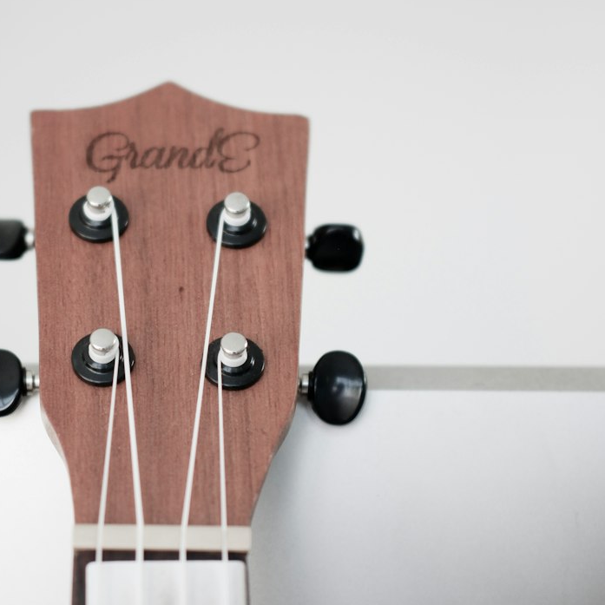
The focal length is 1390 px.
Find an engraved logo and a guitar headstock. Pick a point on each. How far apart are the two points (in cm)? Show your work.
Engraved logo: pixel (170, 155), depth: about 31.3 cm
Guitar headstock: pixel (169, 294), depth: about 30.2 cm
Offset in the image plane: about 3.1 cm
Depth offset = 31.3 - 30.2 = 1.1 cm
Distance = sqrt(offset in the image plane^2 + depth offset^2) = sqrt(3.1^2 + 1.1^2) = 3.3 cm
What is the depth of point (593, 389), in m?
0.325
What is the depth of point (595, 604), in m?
0.313
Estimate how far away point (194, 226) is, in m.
0.308
